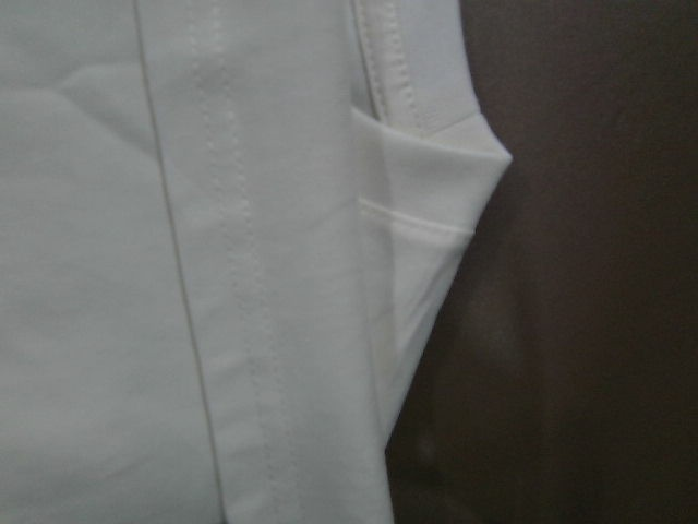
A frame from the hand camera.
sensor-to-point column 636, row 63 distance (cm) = 14.5
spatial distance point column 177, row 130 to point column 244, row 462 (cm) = 9.1
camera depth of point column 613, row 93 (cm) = 14.6
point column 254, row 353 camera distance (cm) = 13.8
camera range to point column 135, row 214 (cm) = 13.1
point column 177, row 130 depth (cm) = 12.9
